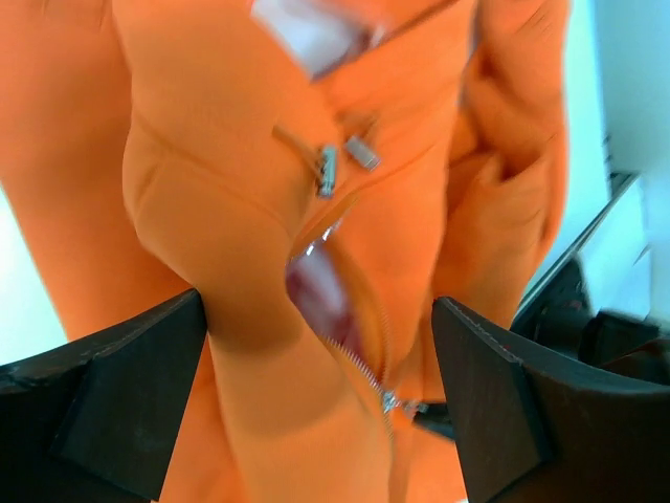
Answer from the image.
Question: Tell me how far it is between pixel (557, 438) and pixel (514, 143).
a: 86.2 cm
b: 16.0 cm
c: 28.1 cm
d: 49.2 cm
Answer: c

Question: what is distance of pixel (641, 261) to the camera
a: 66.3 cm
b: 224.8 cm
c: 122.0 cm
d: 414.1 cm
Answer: a

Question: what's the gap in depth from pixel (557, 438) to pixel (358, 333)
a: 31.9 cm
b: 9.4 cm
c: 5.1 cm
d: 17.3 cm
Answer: d

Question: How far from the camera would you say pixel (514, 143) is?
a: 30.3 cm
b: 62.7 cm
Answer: a

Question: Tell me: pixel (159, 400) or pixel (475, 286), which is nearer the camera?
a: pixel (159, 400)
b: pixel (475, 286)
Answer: a

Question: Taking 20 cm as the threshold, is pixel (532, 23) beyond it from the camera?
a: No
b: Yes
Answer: b

